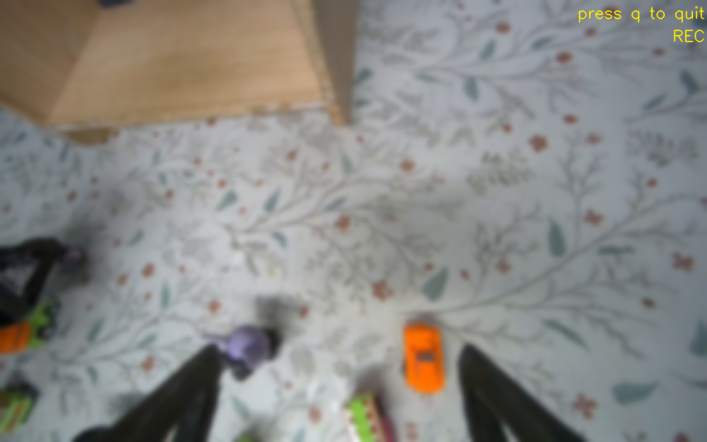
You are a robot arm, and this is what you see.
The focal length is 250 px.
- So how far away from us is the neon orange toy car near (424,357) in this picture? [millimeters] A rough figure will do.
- The estimated depth of the neon orange toy car near (424,357) from the camera is 186 mm.
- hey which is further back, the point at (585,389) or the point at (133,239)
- Looking at the point at (585,389) and the point at (133,239), the one further back is the point at (133,239).
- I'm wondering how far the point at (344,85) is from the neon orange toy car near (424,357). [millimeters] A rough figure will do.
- The 3D distance between the neon orange toy car near (424,357) and the point at (344,85) comes to 250 mm.
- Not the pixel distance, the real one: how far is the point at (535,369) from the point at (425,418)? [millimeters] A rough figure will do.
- The estimated distance from the point at (425,418) to the point at (535,369) is 95 mm.
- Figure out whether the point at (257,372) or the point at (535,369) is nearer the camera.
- When the point at (535,369) and the point at (257,372) are compared by distance to the camera, the closer is the point at (535,369).
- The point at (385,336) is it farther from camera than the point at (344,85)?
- no
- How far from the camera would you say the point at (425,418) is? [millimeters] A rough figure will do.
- The range from the camera to the point at (425,418) is 200 mm.
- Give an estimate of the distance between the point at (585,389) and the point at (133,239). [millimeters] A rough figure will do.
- The distance separating the point at (585,389) and the point at (133,239) is roughly 478 mm.
